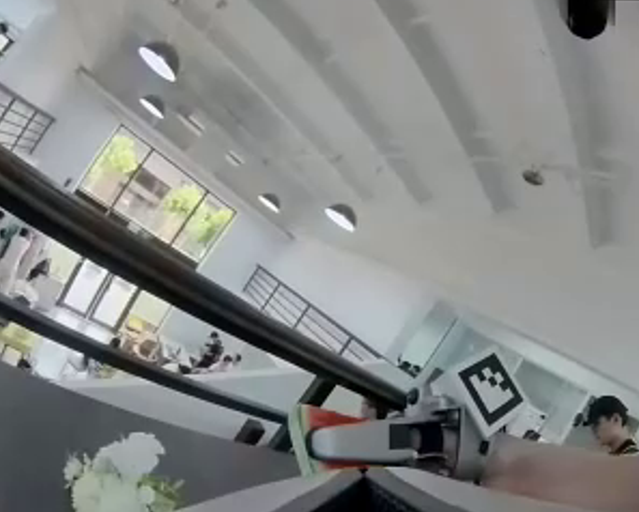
Which has the lower depth value, the spot at (467, 416) or the spot at (521, 504)?
Answer:
The spot at (521, 504)
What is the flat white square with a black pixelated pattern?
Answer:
A fiducial marker tag
Distance from the spot at (543, 80) to the spot near (321, 418)?
Answer:
272.7 centimetres
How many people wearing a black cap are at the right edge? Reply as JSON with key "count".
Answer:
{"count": 1}
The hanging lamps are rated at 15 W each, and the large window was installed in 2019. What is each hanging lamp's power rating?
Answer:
15 W
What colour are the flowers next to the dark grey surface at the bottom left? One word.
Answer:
White
